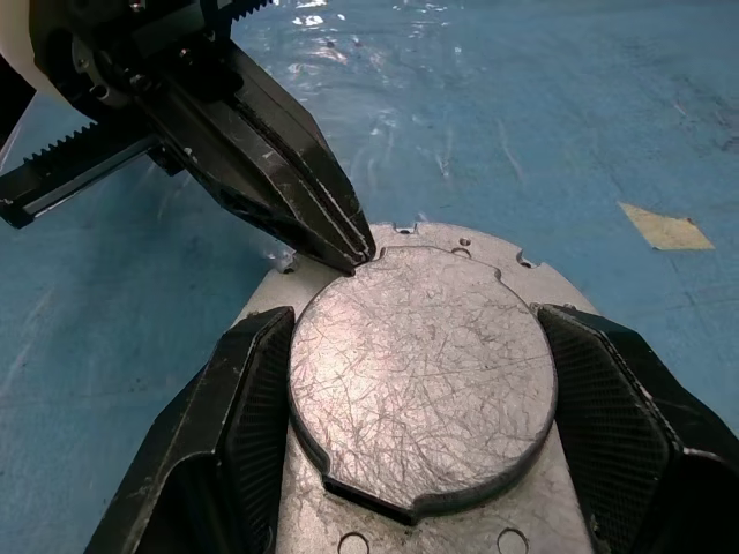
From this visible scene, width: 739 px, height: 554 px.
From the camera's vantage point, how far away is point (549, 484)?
0.258 ft

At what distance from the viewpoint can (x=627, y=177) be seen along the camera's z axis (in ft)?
0.668

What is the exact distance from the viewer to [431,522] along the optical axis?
7.3 cm

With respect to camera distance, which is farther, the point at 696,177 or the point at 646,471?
the point at 696,177

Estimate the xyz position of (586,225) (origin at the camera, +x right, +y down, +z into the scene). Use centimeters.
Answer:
(8.9, -2.1, 18.3)

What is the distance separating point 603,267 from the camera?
168 millimetres

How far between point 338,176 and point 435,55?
0.685ft

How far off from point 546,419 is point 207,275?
12.4 cm

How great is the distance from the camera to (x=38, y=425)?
12.7 centimetres

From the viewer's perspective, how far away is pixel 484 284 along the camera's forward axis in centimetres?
10.0

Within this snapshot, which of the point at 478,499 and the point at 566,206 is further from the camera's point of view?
the point at 566,206

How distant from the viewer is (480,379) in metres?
0.085

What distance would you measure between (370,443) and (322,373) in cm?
1.6

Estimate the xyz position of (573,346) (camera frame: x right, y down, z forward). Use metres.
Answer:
(0.039, 0.013, 0.085)

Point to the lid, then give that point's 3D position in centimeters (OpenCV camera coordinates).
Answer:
[420,375], at (1.1, 1.8, 8.5)

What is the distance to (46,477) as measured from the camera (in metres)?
0.118

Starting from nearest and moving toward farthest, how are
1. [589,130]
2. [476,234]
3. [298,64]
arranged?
[476,234], [589,130], [298,64]

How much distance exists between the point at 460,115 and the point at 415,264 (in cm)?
15.9
